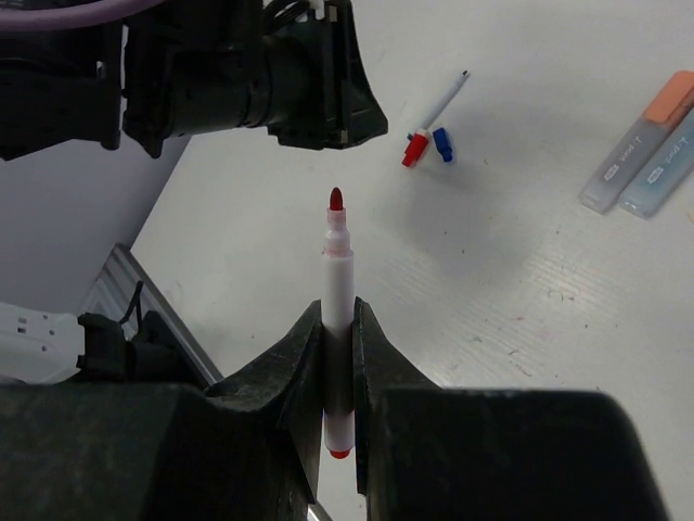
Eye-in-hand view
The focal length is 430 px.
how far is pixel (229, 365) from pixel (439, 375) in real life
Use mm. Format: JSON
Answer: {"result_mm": 277}
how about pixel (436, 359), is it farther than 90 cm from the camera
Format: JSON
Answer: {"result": false}
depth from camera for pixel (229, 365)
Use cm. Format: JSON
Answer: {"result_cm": 52.4}
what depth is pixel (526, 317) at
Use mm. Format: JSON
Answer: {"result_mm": 343}
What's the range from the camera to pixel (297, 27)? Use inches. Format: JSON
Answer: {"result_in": 11.2}
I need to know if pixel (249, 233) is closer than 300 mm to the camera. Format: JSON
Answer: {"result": false}
